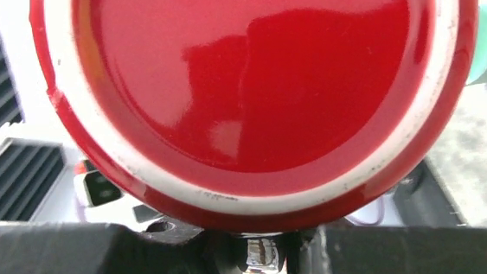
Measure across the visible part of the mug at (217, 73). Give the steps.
Real span ≈ 8.6 cm
Edge pixels: (43, 73), (467, 73)
Apparent span = 467 − 43 = 424 px
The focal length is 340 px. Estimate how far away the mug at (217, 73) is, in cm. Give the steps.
Distance = focal length × real span / apparent span = 340 × 8.6 / 424 = 6.9 cm
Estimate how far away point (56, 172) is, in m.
2.897
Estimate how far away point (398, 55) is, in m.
0.073
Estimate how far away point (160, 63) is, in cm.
7.2
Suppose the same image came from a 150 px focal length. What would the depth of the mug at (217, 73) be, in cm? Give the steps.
Distance = focal length × real span / apparent span = 150 × 8.6 / 424 = 3.0 cm
